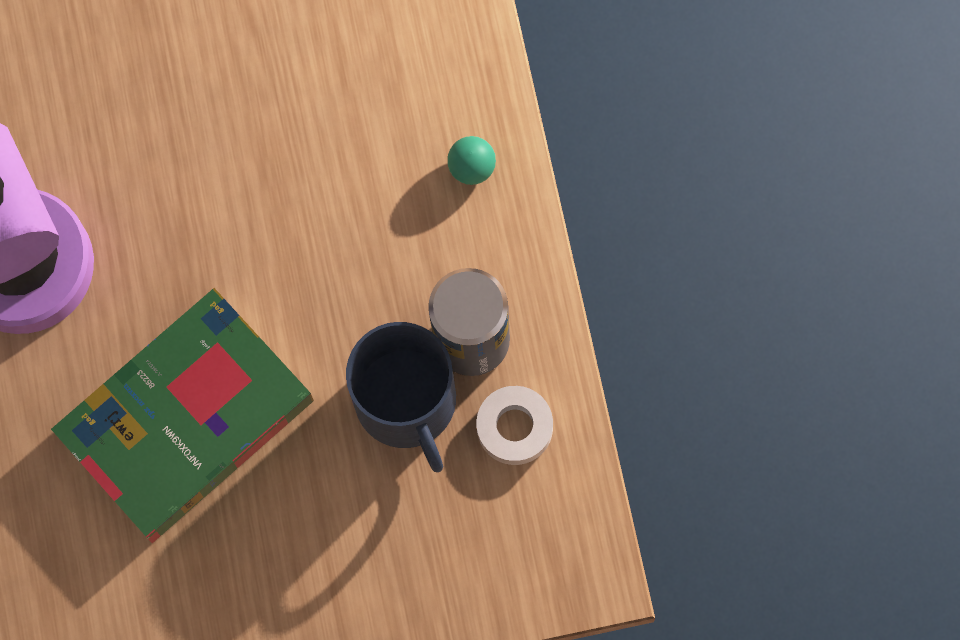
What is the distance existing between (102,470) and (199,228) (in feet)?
0.779

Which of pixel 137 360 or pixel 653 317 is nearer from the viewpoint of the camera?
pixel 137 360

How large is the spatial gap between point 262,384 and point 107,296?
0.558ft

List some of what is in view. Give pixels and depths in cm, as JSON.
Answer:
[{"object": "book", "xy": [183, 415], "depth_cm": 214.8}]

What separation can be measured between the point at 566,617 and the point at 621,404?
0.843 m

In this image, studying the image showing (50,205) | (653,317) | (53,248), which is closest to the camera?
(53,248)

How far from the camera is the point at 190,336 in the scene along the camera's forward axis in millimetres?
2165

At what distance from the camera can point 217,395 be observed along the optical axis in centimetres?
215.1

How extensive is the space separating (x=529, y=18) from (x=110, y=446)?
1113 mm

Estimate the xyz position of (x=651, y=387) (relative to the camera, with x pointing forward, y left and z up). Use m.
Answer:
(2.958, -0.202, -0.080)

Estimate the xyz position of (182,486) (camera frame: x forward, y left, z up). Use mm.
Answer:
(2132, 253, -142)

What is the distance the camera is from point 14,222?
6.544ft

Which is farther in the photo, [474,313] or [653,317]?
[653,317]

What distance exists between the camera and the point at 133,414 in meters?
2.149

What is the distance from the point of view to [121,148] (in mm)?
2242

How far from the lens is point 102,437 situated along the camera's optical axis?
214.5cm

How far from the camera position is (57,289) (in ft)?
7.136

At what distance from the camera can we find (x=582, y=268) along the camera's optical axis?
2996mm
